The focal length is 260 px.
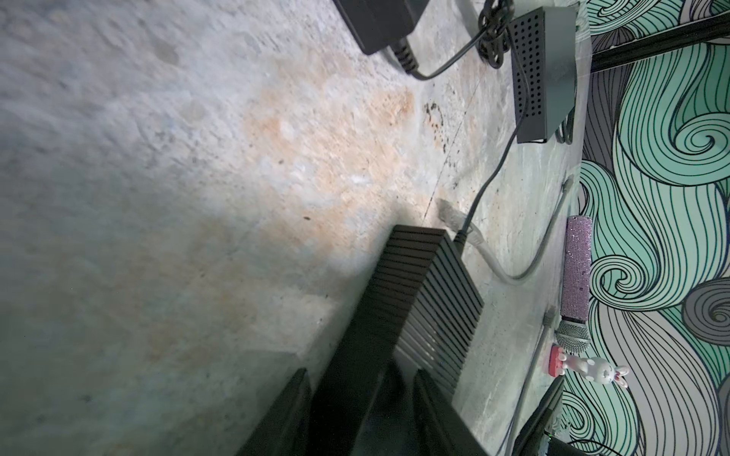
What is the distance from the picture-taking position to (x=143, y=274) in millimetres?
63

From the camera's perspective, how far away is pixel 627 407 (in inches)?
21.99

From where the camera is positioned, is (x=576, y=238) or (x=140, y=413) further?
(x=576, y=238)

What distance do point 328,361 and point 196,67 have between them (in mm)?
102

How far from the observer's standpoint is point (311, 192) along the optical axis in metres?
0.09

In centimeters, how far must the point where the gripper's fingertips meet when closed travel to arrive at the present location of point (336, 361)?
1.1

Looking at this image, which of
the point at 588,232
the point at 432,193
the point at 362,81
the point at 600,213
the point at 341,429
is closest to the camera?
the point at 341,429

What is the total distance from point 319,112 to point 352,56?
0.03 meters

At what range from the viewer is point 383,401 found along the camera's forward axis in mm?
87

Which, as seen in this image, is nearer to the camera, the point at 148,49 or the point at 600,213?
the point at 148,49

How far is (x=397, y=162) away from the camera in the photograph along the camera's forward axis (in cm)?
12.8

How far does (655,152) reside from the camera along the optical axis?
570 millimetres

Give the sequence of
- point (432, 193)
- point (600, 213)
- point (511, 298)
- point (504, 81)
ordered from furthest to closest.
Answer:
point (600, 213) → point (511, 298) → point (504, 81) → point (432, 193)

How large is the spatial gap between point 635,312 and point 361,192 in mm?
783

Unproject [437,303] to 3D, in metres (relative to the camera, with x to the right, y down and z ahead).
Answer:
(0.034, 0.027, 0.110)

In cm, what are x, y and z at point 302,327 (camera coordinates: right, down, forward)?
(-2.1, 3.2, 9.5)

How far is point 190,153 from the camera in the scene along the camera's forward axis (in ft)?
0.22

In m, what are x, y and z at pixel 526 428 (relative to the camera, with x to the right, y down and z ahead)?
(0.245, 0.265, 0.374)

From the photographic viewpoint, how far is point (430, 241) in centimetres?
11.1

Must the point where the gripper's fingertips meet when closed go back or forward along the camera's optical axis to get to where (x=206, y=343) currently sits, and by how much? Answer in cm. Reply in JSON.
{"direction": "back", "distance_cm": 2.1}

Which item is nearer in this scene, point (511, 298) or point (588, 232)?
point (511, 298)

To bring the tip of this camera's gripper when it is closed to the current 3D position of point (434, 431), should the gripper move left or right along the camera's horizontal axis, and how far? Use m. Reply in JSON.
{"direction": "right", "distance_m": 0.021}

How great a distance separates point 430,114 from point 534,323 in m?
0.36

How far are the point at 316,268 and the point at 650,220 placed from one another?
811mm

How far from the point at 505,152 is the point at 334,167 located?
19.8cm

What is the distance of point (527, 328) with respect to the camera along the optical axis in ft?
1.11

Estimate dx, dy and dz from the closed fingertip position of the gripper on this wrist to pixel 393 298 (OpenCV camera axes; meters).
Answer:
(0.014, -0.027, 0.009)
